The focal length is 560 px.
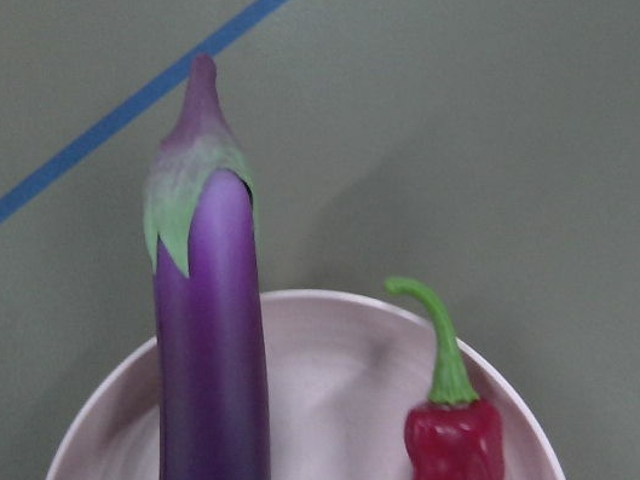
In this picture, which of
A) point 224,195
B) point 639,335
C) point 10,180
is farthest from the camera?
point 10,180

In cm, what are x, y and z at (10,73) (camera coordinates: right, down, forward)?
(-15.0, -8.1, 27.1)

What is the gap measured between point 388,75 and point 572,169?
0.300 feet

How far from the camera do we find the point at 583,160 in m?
0.248

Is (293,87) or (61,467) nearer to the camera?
(61,467)

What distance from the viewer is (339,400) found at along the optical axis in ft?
0.745

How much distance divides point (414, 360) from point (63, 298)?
15.6 centimetres

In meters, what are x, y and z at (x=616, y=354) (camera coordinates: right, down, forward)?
(0.122, 0.047, 0.232)

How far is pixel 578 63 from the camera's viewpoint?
0.257 metres

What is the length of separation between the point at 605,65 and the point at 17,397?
299 mm

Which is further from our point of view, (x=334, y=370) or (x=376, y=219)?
(x=376, y=219)

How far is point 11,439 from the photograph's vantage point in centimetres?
23.8

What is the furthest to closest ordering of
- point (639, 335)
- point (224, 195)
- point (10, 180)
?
point (10, 180), point (639, 335), point (224, 195)

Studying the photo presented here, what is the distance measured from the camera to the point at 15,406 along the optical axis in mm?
241

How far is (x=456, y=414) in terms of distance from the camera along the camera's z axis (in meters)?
0.192

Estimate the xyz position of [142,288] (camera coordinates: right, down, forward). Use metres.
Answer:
(-0.079, 0.022, 0.248)

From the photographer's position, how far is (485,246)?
0.243 meters

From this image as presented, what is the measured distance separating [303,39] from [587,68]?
13.0 cm

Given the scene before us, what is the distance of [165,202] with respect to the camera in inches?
7.01

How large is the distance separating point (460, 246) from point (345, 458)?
10.1cm

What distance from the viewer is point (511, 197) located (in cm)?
24.6

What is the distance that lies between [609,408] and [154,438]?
0.186 meters

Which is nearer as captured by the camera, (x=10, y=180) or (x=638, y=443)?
(x=638, y=443)
